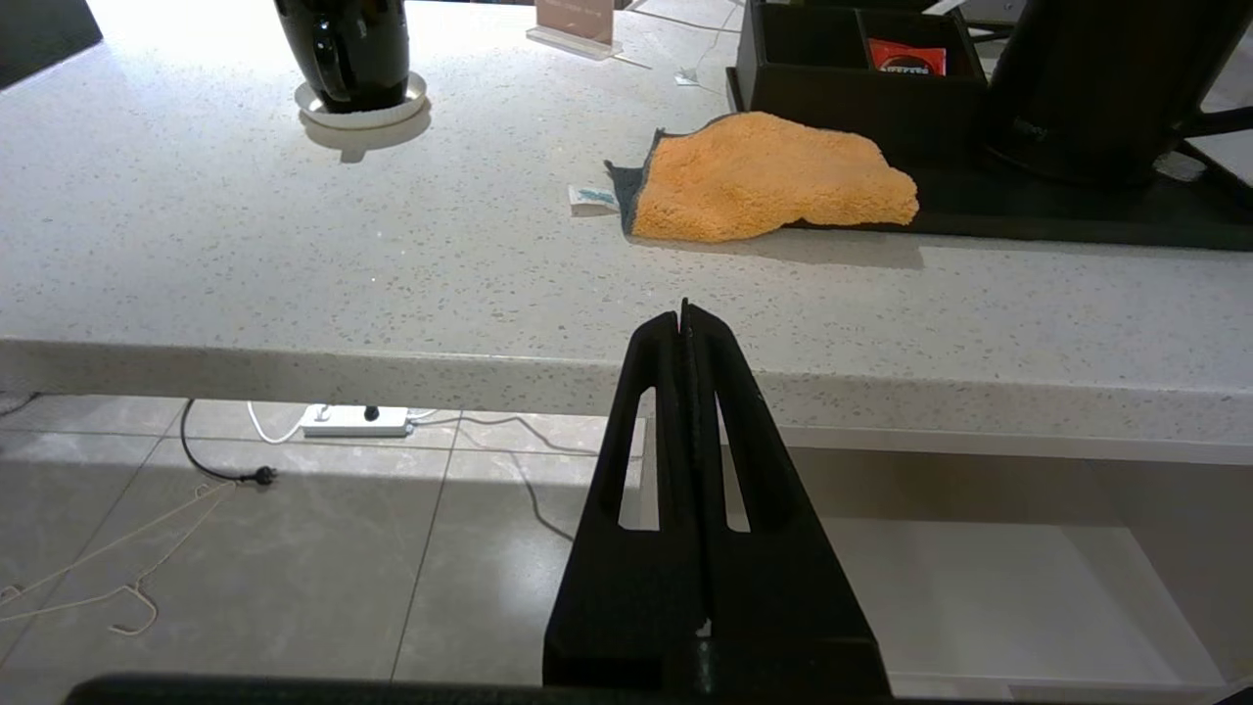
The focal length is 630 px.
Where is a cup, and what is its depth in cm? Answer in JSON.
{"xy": [345, 44], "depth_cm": 44.1}
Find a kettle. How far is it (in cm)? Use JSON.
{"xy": [1100, 83], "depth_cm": 40.9}
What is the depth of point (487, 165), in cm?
43.2
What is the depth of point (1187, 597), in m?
0.580
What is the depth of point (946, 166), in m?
0.444
